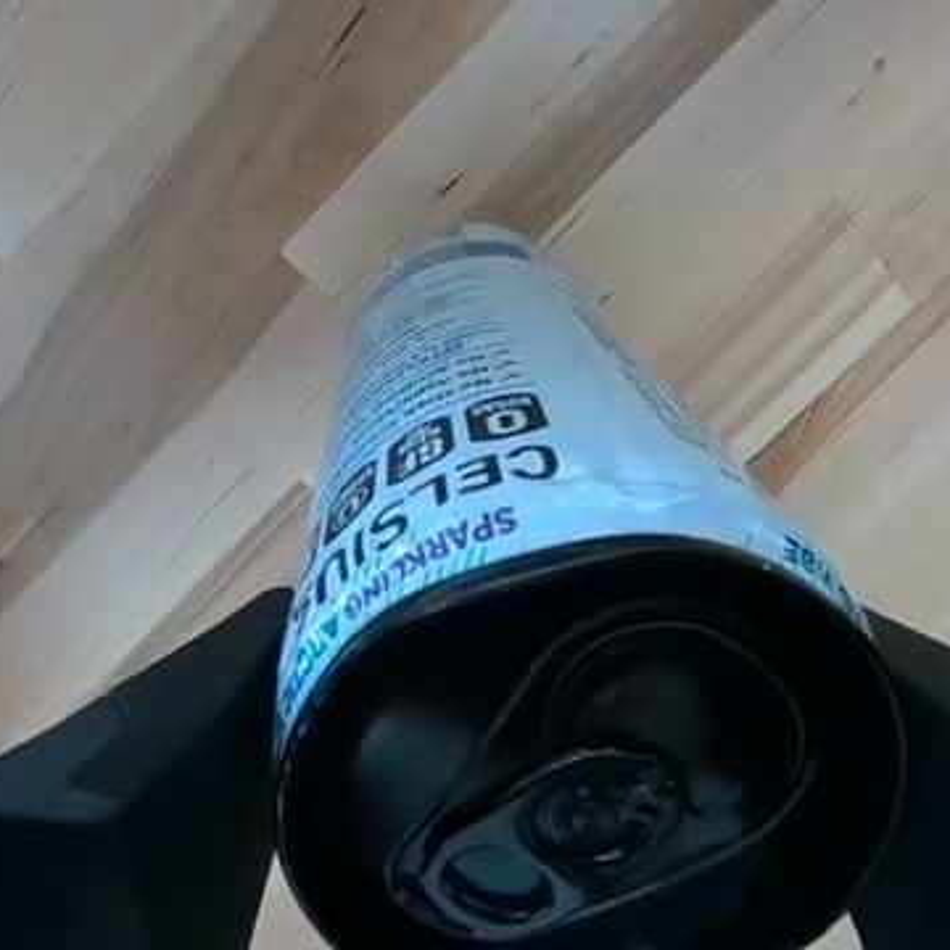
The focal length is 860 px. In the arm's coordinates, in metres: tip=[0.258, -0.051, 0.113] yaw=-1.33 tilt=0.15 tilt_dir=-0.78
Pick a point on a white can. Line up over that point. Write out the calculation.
White can: at (500, 502)
Where the gripper would land: (530, 631)
Offset right in the image ≈ -0.009 m
Offset up in the image ≈ 0.027 m
Image right, in the arm's axes = (cos(yaw), sin(yaw)) = (cos(-1.33), sin(-1.33)) = (0.238, -0.971)
Image up, in the arm's axes = (-sin(yaw), cos(yaw)) = (0.971, 0.238)
Move = offset right · image right + offset up · image up = -0.009 · (0.238, -0.971) + 0.027 · (0.971, 0.238) = (0.024, 0.015) m
New position = tip + move = (0.258, -0.051) + (0.024, 0.015) = (0.282, -0.036) m
Distance to move = √(0.024² + 0.015²) = 0.028 m
Lined up already (within 0.02 m)? 0.028 ≥ 0.02, so no
